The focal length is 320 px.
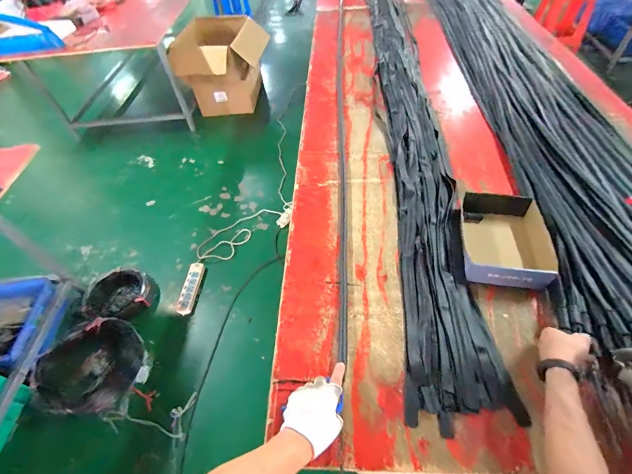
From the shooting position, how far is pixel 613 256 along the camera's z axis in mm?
745

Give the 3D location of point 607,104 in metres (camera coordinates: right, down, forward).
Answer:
(1.134, -0.516, 1.247)

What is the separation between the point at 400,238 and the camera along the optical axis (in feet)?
2.863

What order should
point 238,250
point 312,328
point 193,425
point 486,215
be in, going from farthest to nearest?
point 238,250, point 193,425, point 486,215, point 312,328

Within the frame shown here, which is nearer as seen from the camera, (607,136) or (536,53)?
(607,136)

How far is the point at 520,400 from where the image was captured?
0.622m

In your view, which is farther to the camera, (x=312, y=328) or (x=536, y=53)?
(x=536, y=53)

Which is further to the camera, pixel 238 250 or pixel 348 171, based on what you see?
pixel 238 250

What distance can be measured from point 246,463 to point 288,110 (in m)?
2.561

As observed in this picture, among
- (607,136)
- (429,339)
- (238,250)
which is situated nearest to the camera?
(429,339)

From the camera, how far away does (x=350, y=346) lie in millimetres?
713

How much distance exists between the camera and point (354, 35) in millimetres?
1779

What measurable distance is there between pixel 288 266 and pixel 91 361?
4.117 feet

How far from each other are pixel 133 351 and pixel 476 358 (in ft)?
4.898

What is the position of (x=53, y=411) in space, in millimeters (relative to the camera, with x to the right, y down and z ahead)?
(-1094, 728, 1340)

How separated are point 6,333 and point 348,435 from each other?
6.171 feet

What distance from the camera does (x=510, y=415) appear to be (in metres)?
0.600

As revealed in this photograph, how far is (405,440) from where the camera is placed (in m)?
0.591

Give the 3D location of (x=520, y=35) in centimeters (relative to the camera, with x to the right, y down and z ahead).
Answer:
(95.3, -93.9, 149.8)

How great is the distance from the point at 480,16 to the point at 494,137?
967 mm

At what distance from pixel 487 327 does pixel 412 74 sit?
1.136 meters

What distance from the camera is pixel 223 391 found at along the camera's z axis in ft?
4.491

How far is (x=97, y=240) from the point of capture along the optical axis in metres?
2.077
